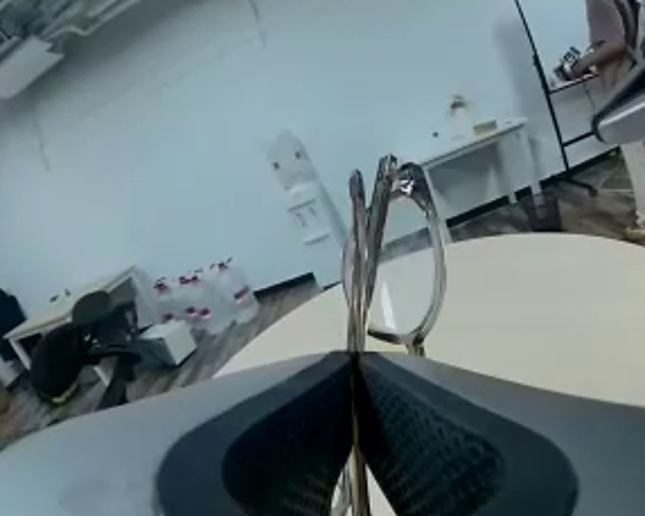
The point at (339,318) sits 0.82 meters from the camera.
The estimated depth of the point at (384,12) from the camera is 2.17 meters.
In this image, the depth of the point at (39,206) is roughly 3.00 meters.
